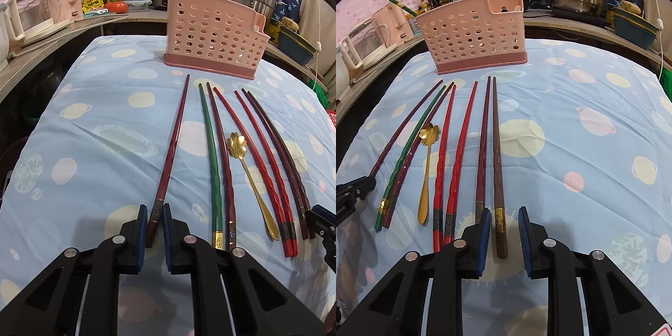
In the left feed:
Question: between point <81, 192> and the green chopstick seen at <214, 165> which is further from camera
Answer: the green chopstick seen at <214, 165>

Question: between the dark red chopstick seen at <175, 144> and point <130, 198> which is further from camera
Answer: the dark red chopstick seen at <175, 144>

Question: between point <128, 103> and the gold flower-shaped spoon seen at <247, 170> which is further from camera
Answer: point <128, 103>

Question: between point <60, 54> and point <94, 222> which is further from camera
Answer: point <60, 54>

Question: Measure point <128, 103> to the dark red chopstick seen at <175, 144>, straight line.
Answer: 8.3 centimeters

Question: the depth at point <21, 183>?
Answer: 11.9 centimeters

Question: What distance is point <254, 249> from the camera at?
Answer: 11.4 centimeters

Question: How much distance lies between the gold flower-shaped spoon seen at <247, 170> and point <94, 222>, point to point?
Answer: 15.3 centimeters

